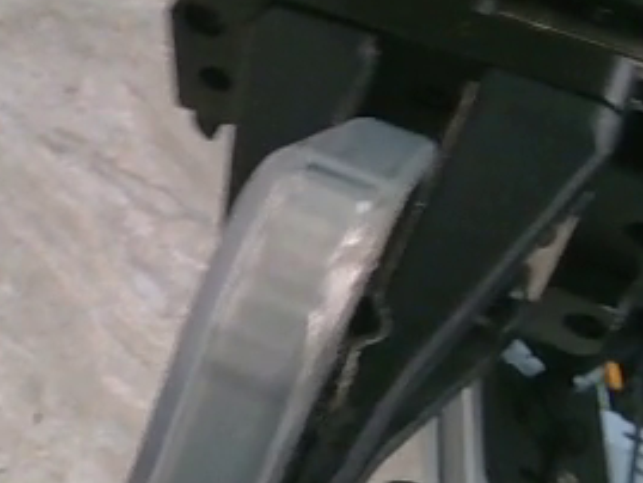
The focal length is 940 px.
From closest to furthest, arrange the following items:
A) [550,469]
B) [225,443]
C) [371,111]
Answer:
[225,443] < [371,111] < [550,469]

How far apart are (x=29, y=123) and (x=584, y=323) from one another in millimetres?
353

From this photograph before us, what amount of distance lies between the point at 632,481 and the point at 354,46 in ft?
1.445

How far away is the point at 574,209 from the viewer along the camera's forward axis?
0.141 meters

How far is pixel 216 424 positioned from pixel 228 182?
7.0 centimetres

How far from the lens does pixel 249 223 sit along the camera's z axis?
0.242 ft

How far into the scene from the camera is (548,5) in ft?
0.493

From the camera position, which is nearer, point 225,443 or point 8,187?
point 225,443

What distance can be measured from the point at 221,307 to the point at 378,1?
0.282 ft

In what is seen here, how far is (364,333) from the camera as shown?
5.05 inches

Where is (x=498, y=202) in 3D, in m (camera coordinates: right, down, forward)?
(0.024, -0.005, 0.133)

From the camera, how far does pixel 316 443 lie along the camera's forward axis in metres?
0.127

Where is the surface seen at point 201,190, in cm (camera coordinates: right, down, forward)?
(-6.4, -2.7, 49.8)

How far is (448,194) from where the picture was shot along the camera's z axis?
0.134 meters

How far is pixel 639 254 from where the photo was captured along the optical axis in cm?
17.2

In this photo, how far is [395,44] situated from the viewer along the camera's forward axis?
0.144m

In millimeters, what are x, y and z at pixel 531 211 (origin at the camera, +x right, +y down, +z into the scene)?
(28, -4, 133)

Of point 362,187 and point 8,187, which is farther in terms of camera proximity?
point 8,187

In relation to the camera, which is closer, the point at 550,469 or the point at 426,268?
the point at 426,268

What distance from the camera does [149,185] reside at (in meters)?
0.482

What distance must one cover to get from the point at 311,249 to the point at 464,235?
0.063m

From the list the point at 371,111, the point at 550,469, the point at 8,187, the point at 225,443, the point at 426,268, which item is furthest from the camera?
the point at 550,469
